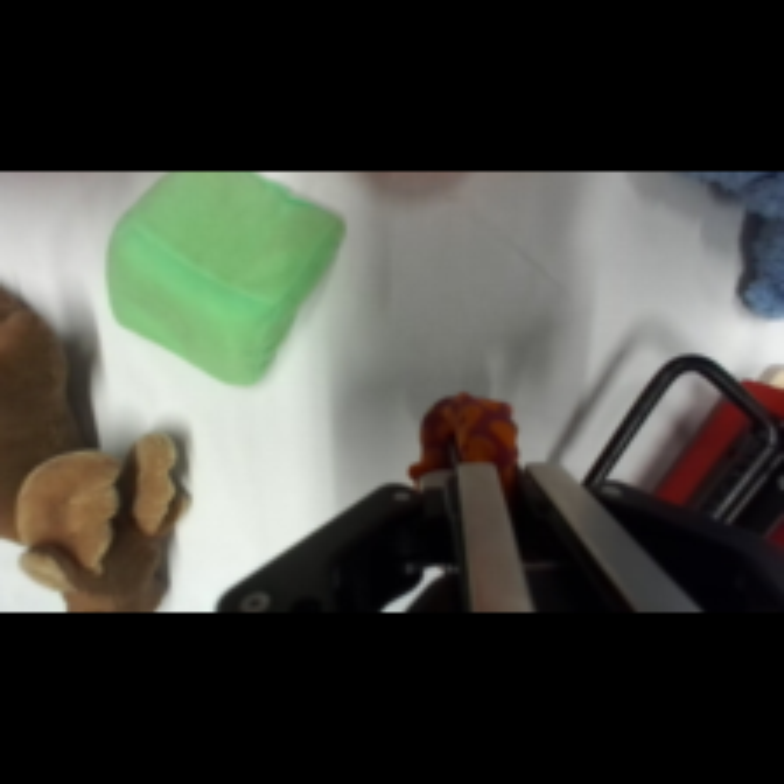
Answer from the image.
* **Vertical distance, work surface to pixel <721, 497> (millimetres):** 53
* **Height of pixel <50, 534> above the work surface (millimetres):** 52
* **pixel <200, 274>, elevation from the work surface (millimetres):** 47
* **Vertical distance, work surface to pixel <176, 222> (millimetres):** 43
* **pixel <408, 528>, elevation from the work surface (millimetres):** 137
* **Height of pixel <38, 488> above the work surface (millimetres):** 49
